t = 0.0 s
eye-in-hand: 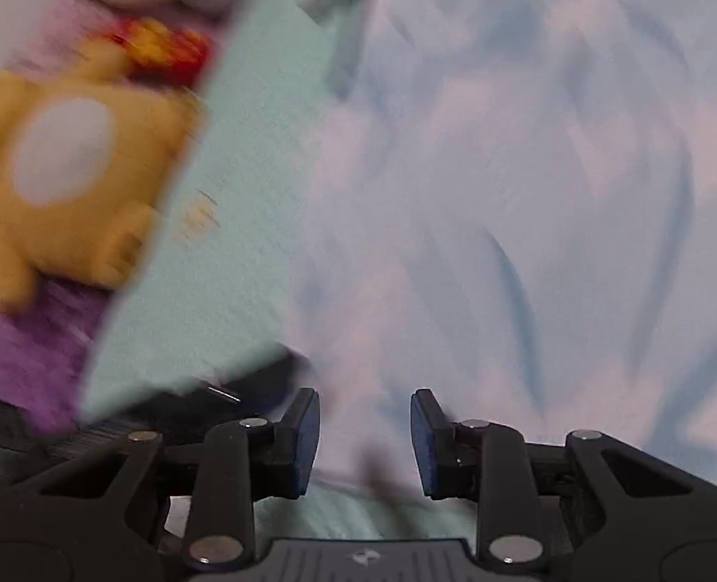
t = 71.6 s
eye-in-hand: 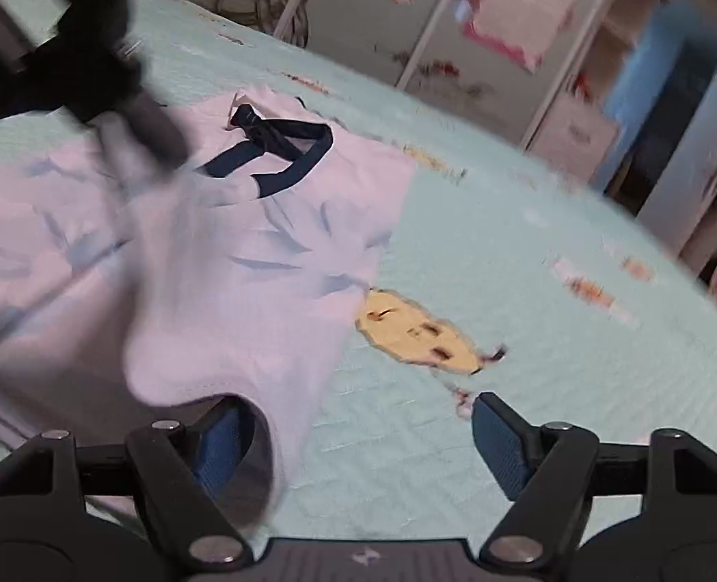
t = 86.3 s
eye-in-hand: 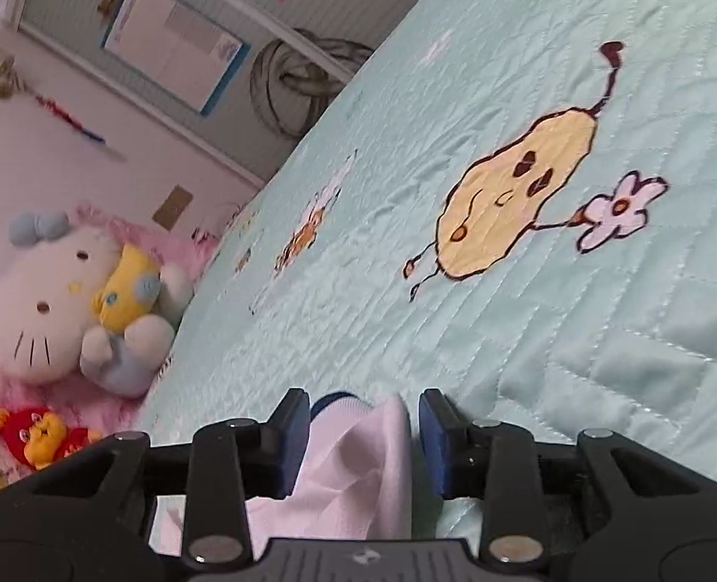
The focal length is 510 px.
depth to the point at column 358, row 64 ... 1.881 meters
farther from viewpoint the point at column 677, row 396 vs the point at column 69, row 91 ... the point at column 69, row 91
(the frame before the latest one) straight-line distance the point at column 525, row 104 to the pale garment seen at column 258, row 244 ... 2.386 meters
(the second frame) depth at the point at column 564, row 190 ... 1.148 meters
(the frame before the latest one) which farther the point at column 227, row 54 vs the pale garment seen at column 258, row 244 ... the point at column 227, row 54
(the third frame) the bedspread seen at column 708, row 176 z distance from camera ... 0.106 meters
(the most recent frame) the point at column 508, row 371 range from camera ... 0.138 meters
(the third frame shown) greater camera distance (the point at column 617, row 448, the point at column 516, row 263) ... the point at column 516, row 263
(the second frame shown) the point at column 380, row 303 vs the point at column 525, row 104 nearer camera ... the point at column 380, row 303
